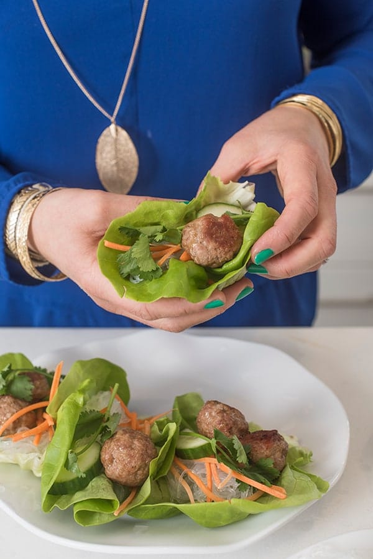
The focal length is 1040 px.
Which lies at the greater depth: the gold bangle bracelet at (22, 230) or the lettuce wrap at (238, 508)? The gold bangle bracelet, it's more distant.
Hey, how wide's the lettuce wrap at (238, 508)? The lettuce wrap at (238, 508): about 8.2cm.
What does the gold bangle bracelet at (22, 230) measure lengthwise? Looks like 6.7cm.
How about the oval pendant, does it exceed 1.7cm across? Yep.
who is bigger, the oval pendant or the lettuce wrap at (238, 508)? In real life, the lettuce wrap.
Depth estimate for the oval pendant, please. The oval pendant sits about 88.5cm away.
